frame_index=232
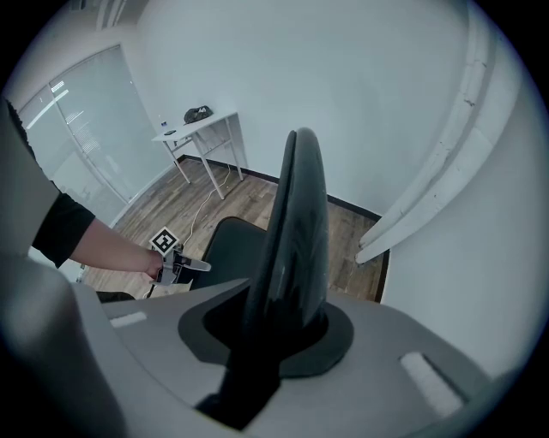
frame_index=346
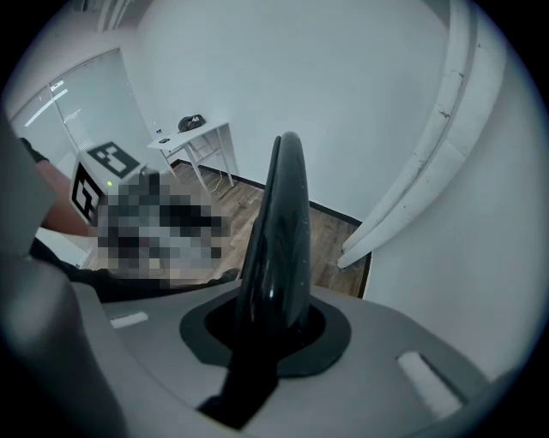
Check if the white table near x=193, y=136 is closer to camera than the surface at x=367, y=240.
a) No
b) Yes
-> a)
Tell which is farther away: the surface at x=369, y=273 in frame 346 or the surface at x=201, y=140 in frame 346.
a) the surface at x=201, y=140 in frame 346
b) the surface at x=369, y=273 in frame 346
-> a)
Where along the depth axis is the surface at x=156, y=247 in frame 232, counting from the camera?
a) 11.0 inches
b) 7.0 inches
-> a)
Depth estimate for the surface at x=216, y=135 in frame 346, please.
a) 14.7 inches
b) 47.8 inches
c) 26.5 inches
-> b)
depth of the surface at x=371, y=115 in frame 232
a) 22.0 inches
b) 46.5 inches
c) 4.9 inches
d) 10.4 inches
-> a)
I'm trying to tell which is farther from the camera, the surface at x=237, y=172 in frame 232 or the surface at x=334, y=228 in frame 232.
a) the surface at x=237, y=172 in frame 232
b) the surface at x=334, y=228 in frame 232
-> a)
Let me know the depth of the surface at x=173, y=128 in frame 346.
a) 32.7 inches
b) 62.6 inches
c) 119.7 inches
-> b)
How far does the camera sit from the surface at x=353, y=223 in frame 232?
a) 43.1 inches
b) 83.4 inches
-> a)
